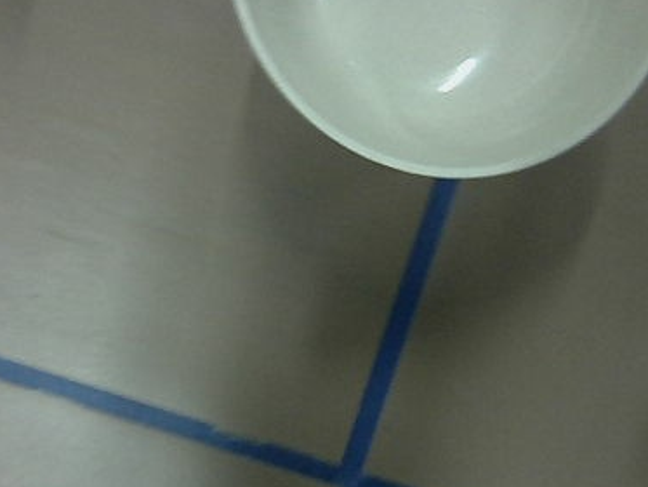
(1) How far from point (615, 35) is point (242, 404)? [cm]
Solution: That's roughly 20 cm.
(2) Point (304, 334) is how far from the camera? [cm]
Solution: It's about 34 cm away.
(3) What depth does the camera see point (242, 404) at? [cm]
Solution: The depth is 34 cm.
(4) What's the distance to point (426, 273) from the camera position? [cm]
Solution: Looks like 35 cm.
